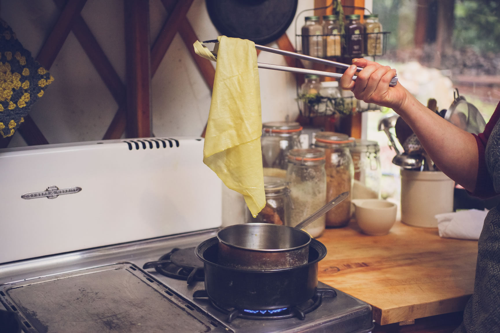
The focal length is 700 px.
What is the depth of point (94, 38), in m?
1.496
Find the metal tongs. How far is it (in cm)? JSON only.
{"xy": [306, 59], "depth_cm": 110.7}
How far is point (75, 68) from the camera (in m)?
1.493
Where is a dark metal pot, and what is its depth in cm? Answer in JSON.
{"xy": [259, 281], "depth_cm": 109.0}
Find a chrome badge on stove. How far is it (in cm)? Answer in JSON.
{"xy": [51, 192], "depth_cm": 127.3}
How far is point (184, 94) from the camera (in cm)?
165.6
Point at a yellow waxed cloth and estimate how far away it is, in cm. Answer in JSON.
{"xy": [235, 120], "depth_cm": 108.2}
